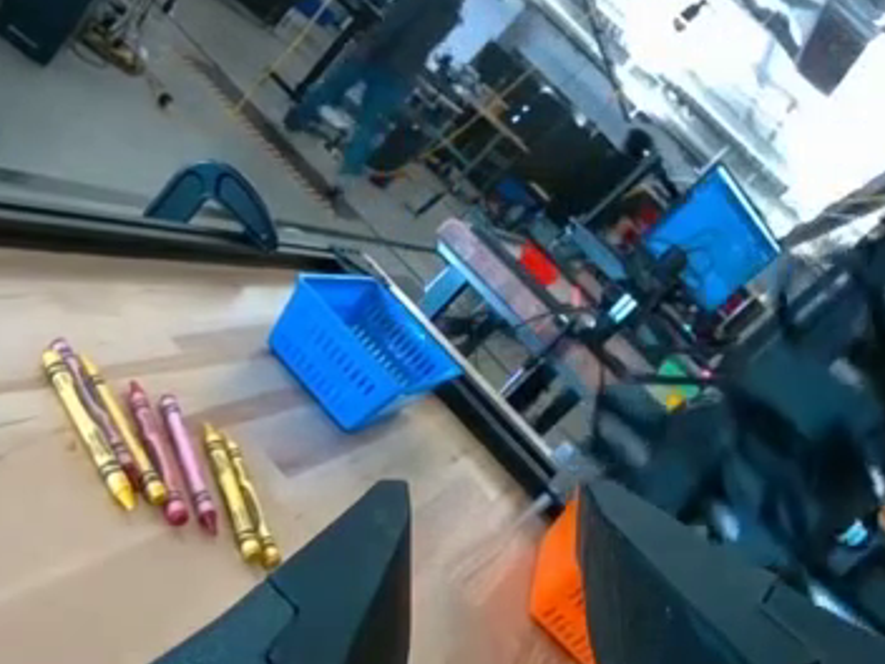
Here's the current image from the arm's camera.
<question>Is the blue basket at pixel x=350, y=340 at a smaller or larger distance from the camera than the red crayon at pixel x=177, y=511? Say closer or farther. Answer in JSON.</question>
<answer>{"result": "farther"}</answer>
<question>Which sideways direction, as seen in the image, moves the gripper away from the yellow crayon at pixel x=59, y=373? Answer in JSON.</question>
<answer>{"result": "right"}</answer>
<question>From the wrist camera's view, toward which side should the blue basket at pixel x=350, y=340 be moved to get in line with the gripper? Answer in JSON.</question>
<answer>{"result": "right"}</answer>
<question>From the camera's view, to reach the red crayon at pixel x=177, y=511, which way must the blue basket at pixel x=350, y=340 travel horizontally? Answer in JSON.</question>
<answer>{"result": "left"}</answer>
